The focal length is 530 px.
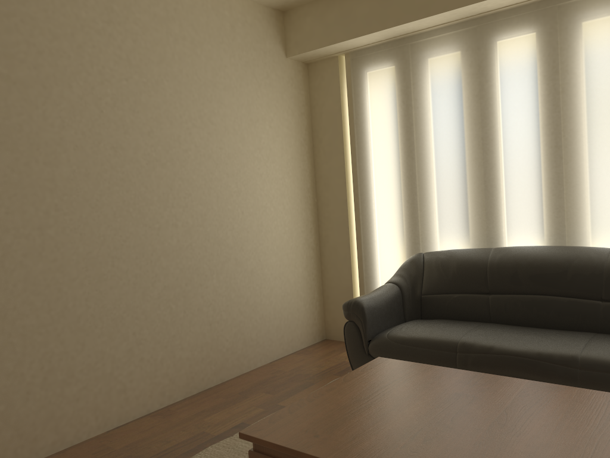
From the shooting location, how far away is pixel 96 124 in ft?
10.7

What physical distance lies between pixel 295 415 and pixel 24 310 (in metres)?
1.72

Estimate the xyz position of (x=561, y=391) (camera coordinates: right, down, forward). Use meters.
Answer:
(1.07, 0.67, 2.19)

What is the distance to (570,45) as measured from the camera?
139 inches

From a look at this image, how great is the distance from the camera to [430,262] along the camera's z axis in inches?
155

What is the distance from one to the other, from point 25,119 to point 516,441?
9.37 feet

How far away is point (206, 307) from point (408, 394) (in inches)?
79.6

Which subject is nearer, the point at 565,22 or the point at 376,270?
the point at 565,22

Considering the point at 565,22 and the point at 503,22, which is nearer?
the point at 565,22

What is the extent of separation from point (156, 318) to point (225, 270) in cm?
69

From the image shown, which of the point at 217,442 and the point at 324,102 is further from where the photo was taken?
the point at 324,102

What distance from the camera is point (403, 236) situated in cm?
443

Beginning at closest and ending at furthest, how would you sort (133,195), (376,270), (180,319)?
(133,195), (180,319), (376,270)

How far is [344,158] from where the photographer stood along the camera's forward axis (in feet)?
15.6

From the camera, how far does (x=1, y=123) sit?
2.83 metres

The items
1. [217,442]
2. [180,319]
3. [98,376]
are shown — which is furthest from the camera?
[180,319]

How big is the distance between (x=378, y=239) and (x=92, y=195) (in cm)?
238

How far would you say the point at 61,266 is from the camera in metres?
3.07

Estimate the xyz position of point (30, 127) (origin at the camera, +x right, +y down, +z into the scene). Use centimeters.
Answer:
(-153, -56, 294)

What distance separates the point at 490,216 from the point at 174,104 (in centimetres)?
245

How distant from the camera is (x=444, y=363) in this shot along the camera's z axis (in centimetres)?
315

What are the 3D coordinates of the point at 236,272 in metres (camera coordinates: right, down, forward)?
(-0.54, 0.34, 4.15)

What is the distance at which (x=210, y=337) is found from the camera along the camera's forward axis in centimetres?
394
